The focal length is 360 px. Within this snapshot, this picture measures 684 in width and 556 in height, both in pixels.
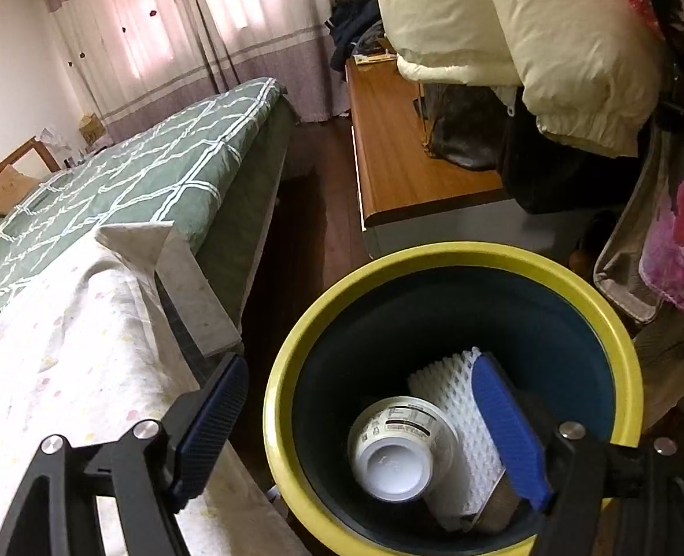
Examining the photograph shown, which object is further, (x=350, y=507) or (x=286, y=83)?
(x=286, y=83)

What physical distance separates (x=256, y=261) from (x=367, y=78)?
2.738 feet

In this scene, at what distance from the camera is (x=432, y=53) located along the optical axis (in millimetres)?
239

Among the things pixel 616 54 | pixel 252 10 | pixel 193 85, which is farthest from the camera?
pixel 193 85

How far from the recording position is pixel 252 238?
46.15 inches

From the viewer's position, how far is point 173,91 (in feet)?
8.208

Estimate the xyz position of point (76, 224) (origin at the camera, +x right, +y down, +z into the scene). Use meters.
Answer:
(-1.017, -0.194, 1.064)

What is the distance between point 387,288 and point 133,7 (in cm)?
336.2

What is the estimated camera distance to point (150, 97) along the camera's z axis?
251.1 cm

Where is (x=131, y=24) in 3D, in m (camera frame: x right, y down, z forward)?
(-1.841, -2.131, 2.052)

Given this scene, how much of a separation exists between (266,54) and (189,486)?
295.0cm

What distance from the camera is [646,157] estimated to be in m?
0.179

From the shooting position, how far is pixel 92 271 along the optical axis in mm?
286

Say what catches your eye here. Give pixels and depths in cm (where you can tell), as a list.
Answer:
- white paper bowl [400,459]: 23.2 cm
- white foam net sleeve [450,392]

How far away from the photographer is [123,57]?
88.08 inches

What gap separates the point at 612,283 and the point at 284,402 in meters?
0.283

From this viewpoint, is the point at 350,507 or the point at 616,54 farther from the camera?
the point at 350,507

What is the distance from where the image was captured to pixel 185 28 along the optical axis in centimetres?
214.3
